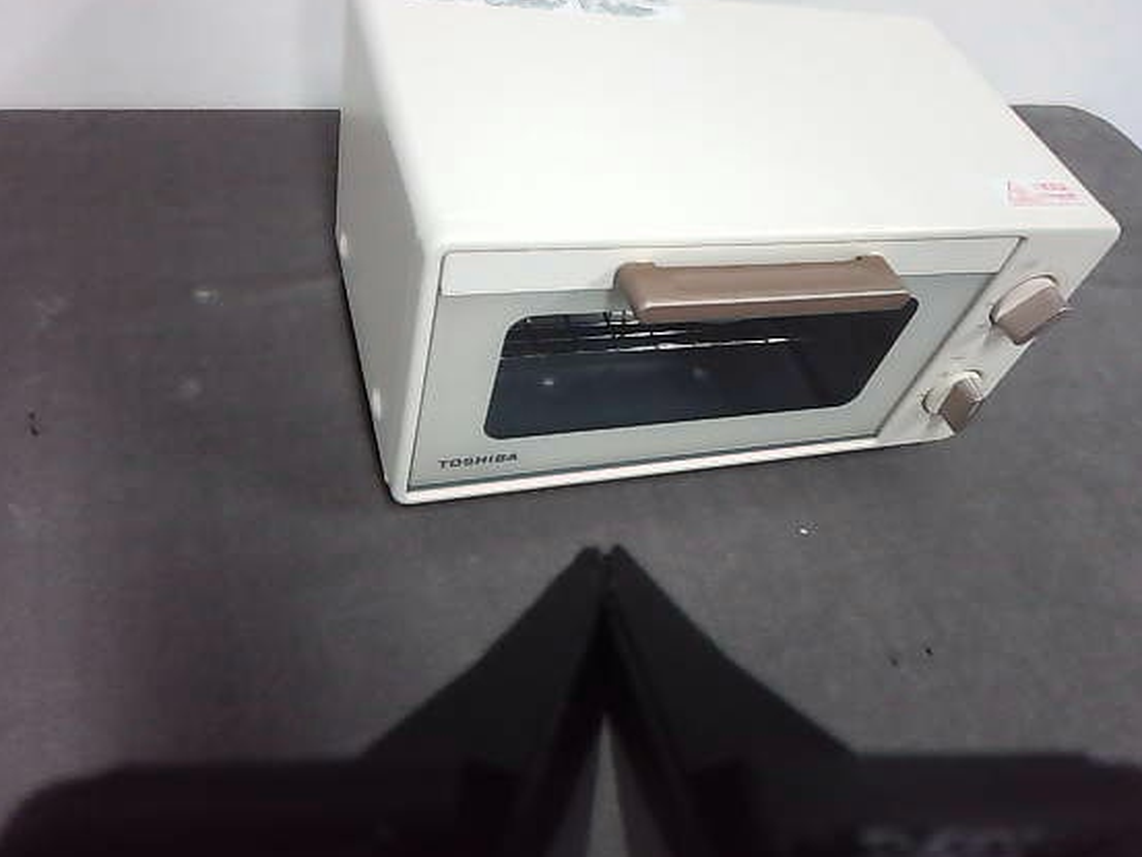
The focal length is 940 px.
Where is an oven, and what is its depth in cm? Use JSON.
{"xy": [690, 244], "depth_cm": 39.1}
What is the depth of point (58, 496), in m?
0.466
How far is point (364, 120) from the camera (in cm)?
46.0
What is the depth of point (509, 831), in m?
0.070
